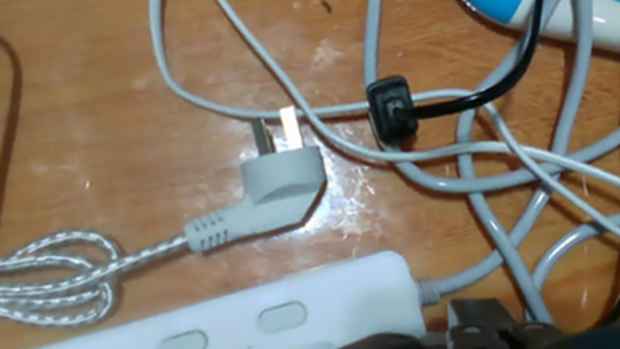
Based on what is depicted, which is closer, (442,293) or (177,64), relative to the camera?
(442,293)

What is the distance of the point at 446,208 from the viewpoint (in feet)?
1.116

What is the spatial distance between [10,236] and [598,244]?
0.896 ft

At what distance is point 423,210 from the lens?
340 mm

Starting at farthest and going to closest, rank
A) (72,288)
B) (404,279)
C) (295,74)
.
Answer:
1. (295,74)
2. (72,288)
3. (404,279)

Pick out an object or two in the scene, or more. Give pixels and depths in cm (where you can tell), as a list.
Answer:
- power cord (582, 36)
- socket (199, 338): 30.6 cm

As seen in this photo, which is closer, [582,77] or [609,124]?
[582,77]

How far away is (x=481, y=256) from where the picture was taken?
0.338m

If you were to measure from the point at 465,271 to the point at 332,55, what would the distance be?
0.395 feet

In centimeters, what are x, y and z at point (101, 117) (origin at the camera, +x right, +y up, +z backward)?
(-9.8, 2.7, -35.0)

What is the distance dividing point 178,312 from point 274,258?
53mm

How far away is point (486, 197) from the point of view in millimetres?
339

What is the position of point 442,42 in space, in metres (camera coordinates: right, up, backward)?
(0.065, 0.065, -0.350)

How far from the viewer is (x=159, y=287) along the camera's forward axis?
0.339 metres

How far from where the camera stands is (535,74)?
347 millimetres

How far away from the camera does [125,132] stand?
13.73 inches

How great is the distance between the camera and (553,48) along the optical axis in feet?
1.141
